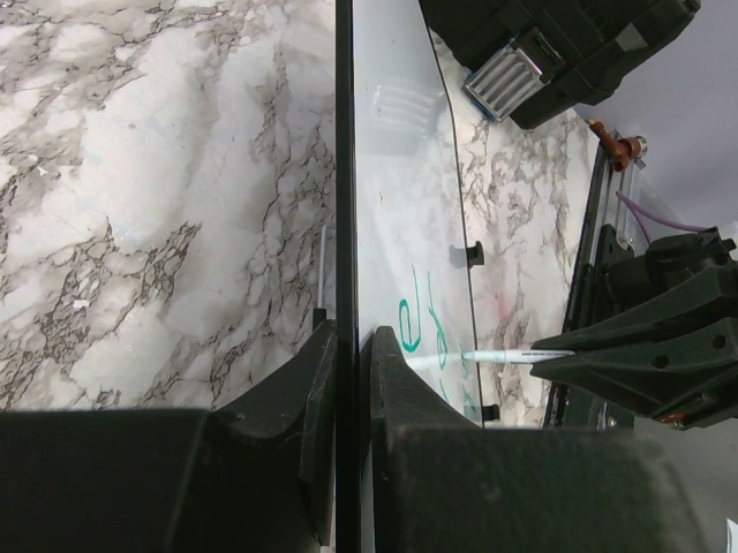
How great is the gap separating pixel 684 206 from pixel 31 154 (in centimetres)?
94.4

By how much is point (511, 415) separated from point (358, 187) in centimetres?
35.8

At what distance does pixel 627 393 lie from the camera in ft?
0.954

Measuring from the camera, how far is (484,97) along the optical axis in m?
0.545

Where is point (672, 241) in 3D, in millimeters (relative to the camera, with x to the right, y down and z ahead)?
(346, -47, 514)

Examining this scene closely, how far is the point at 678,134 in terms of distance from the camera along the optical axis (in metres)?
0.726

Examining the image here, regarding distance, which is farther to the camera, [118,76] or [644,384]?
[118,76]

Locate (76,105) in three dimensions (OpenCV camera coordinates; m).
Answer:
(-0.194, -0.116, 0.293)

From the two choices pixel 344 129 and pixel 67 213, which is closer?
pixel 344 129

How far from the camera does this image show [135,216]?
29.4 centimetres

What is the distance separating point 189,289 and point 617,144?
72.3 cm

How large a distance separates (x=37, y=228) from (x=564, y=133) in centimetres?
66.5

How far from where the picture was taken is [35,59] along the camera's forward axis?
0.942ft

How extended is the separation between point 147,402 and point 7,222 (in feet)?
0.425

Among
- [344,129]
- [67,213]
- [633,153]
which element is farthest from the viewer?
[633,153]

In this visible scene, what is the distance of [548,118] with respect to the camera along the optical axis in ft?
1.915

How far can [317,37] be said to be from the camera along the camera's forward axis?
437mm

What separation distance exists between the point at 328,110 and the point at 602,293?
0.417 meters

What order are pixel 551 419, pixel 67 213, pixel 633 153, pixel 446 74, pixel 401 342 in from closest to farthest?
pixel 401 342, pixel 67 213, pixel 551 419, pixel 446 74, pixel 633 153

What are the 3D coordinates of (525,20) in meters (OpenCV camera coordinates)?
(0.162, -0.278, 0.474)

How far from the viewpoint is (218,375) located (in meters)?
0.296

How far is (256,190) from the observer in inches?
13.80

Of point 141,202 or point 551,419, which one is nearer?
point 141,202
